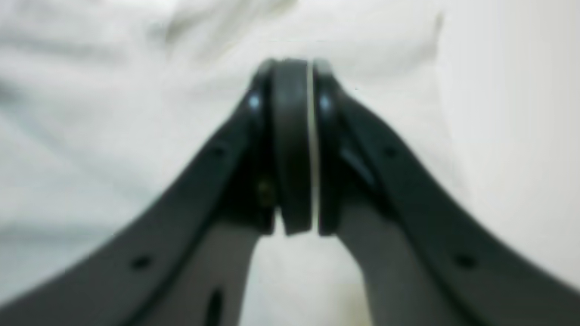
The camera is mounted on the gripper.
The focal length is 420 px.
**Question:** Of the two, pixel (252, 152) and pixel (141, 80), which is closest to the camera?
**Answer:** pixel (252, 152)

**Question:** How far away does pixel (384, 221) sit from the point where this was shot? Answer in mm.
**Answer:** 74

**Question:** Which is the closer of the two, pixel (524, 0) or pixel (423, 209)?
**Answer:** pixel (423, 209)

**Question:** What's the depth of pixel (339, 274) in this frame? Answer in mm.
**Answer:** 215

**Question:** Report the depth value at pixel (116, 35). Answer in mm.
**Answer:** 202

